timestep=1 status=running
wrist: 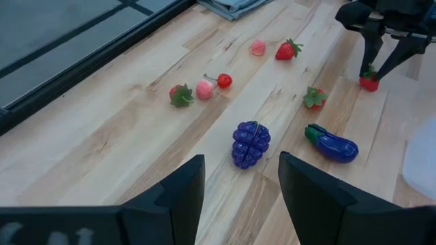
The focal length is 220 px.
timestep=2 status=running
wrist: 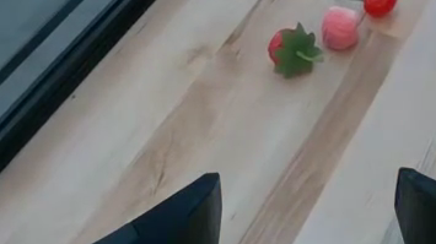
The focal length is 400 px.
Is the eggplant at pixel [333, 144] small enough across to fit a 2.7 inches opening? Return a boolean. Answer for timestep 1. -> True
